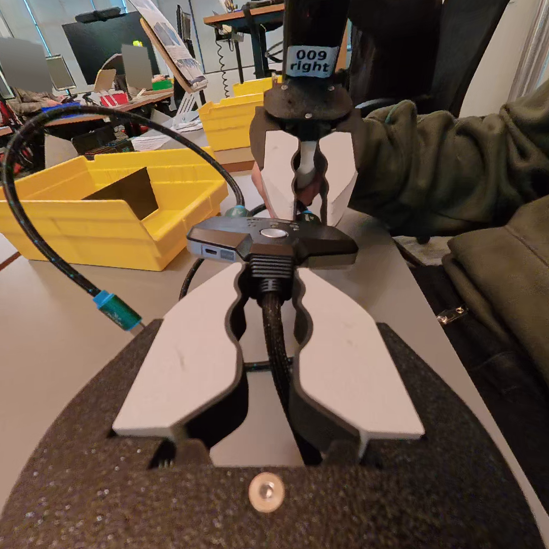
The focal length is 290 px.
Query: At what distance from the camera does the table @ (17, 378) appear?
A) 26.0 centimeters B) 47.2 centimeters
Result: A
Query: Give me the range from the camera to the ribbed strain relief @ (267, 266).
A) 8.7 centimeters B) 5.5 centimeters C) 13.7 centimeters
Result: C
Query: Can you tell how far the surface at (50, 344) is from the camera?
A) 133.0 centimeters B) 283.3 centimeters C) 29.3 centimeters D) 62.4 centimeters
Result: C
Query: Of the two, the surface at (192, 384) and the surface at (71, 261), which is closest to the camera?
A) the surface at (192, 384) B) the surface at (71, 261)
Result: A
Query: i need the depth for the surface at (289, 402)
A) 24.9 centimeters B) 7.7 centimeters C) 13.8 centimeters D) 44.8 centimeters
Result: B
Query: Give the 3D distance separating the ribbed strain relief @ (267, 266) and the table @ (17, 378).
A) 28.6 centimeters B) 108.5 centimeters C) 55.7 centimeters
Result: A
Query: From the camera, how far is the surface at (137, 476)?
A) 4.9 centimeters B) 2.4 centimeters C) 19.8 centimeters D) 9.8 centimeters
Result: A
